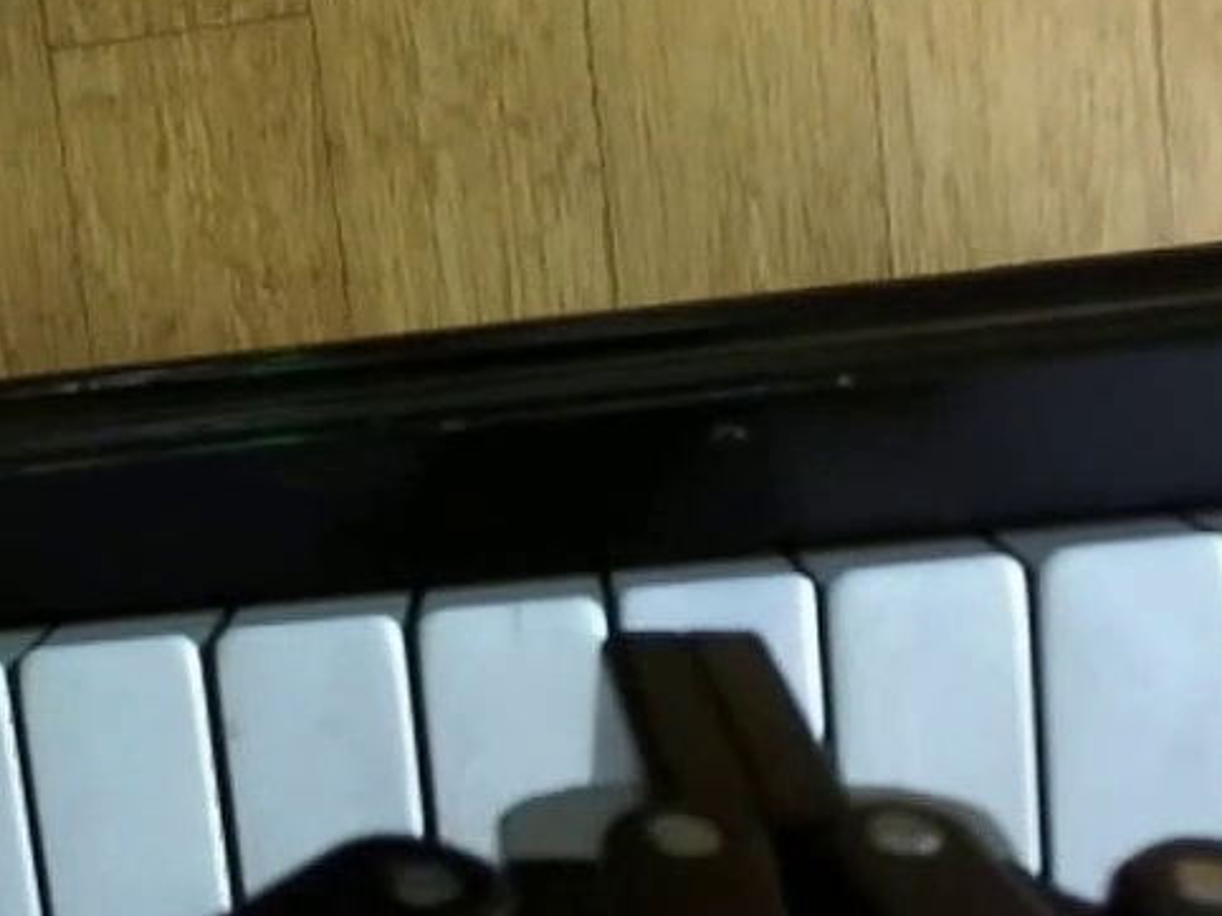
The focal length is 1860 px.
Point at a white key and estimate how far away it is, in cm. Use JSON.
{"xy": [115, 699], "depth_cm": 21.9}
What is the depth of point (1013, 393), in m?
0.220
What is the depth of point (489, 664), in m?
0.216
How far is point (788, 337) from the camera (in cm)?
24.0
